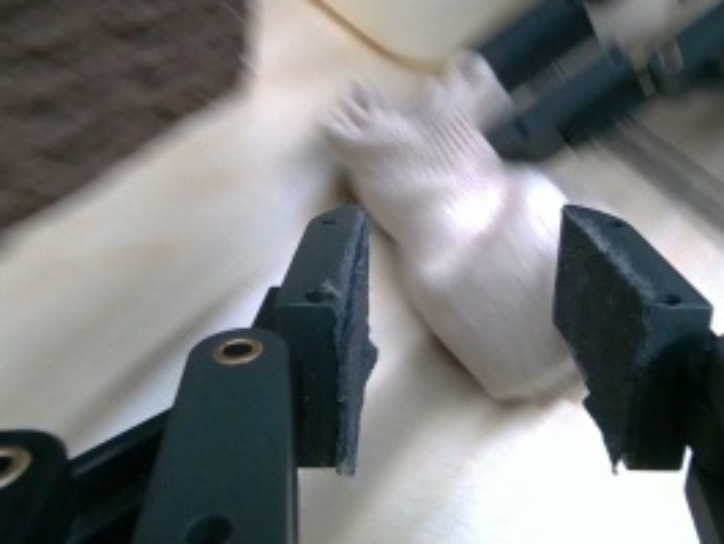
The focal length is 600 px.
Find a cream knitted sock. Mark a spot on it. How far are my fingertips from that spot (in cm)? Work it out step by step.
Where the fingertips would meet: pixel (462, 255), depth ≈ 11.4 cm
Cream knitted sock: pixel (465, 209), depth ≈ 13.8 cm
Ahead = object depth - fingertip depth = 13.8 - 11.4 = 2.4 cm
Right of the fingertips ≈ 0.3 cm
Down from the fingertips ≈ -0.9 cm
Straight-line distance = √(ahead² + right² + down²) = √(2.4² + 0.3² + (-0.9)²) = 2.6 cm
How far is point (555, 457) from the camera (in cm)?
13.7
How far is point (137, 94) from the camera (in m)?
0.141
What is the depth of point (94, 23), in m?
0.120
